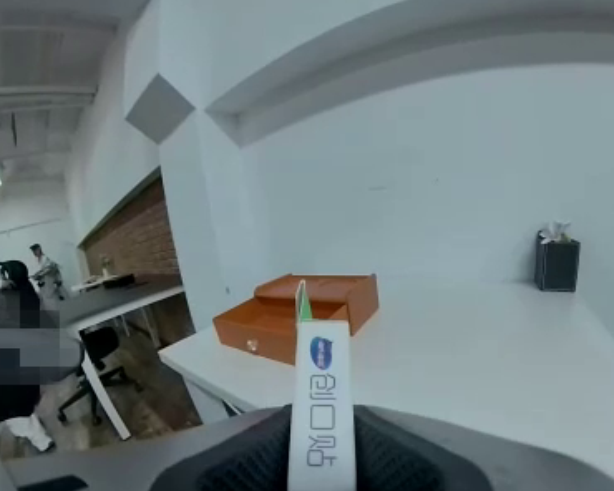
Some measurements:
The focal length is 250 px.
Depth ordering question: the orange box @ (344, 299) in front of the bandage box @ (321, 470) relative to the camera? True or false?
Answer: False
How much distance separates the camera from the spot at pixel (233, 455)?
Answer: The camera is 5.9 centimeters from the spot at pixel (233, 455).
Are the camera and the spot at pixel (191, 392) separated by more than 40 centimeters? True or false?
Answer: True
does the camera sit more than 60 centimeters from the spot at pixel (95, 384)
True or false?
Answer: True
